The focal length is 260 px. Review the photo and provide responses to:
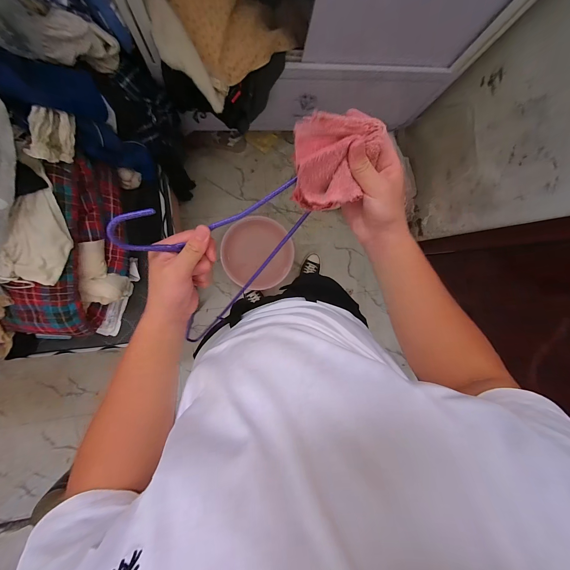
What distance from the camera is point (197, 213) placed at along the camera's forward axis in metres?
1.322

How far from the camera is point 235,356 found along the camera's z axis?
0.338 meters

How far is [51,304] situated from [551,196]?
5.001ft

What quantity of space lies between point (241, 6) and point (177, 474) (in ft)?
3.613

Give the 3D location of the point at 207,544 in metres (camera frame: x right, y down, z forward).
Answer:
(-0.047, 0.157, 0.158)

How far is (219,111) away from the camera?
30.11 inches

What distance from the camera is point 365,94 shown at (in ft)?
3.656

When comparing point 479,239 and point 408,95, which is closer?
point 408,95

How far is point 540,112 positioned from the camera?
0.767 m

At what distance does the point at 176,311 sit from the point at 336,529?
0.269 meters

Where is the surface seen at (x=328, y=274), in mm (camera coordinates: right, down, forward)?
(240, -59, 1430)

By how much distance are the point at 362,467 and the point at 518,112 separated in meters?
1.161

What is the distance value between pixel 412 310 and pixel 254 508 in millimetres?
290

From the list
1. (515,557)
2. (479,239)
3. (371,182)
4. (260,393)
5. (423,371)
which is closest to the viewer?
(515,557)

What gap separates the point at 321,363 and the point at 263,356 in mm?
76

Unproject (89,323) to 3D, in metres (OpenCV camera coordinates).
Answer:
(-0.650, 0.128, 0.868)

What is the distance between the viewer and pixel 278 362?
0.963ft

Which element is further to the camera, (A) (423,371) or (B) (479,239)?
(B) (479,239)

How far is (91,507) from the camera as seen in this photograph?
27.2cm

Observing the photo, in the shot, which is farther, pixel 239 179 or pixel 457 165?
pixel 239 179

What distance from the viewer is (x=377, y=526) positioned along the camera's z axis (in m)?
0.150

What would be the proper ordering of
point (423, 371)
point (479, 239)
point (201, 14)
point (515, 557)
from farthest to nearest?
point (479, 239) > point (201, 14) > point (423, 371) > point (515, 557)

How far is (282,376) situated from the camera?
0.274m
